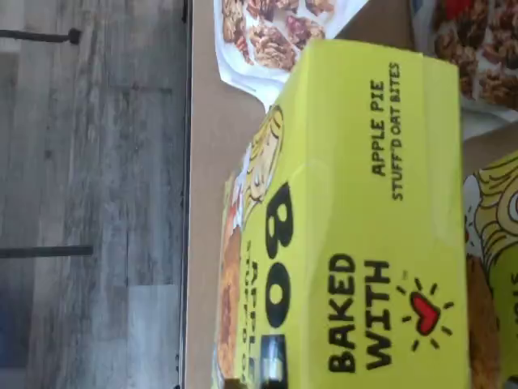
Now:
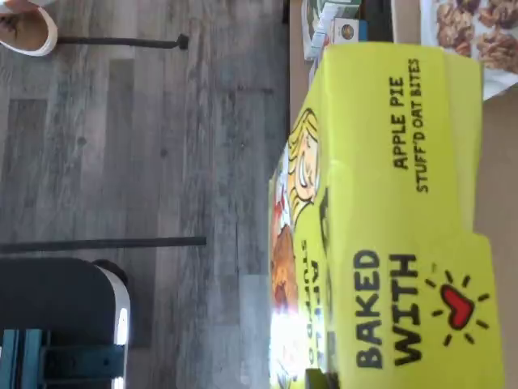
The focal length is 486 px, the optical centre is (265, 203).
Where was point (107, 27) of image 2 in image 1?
out of view
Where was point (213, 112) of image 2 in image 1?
[105, 111]
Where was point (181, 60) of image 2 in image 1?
[71, 55]
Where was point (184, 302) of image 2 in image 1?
[66, 317]
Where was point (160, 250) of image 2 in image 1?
[40, 261]
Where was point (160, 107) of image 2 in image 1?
[46, 105]
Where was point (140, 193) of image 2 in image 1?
[19, 198]
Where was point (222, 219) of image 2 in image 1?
[111, 226]
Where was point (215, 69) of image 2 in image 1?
[109, 66]
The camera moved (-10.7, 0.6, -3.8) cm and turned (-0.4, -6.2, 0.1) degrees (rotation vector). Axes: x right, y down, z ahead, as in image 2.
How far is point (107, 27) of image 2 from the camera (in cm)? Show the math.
Match in image 1: out of view, so can't triangulate
Depth by eye ≈ 114.1 cm
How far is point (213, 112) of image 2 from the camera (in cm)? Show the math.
Match in image 1: (105, 111)
Lens distortion: small
Without the rotation = (105, 111) rotated by (0.4, 6.2, -0.1) degrees = (161, 110)
Shift in x = 161 − 213 = -52 px
Pixels from centre = 161 − 265 = -104 px
Depth = (focal length × move right − pixels from centre × move ahead) / shift = (486 × (-10.7) − (-104) × (-3.8)) / (-52) = (-5200.2 − 395.2) / (-52) = -5595.4 / (-52) = 107.6 cm
